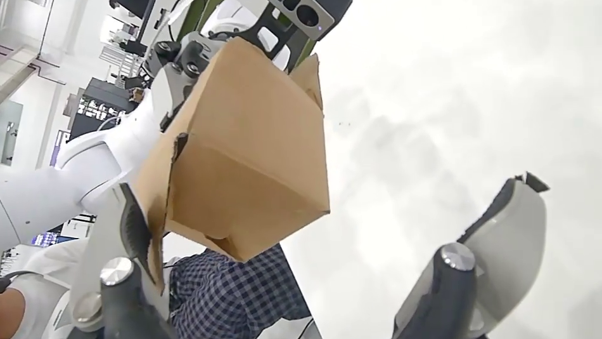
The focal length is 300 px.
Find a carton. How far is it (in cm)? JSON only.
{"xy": [250, 153], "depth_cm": 13.9}
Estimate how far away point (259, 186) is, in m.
0.143
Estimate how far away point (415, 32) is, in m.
0.420
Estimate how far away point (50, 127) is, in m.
5.120
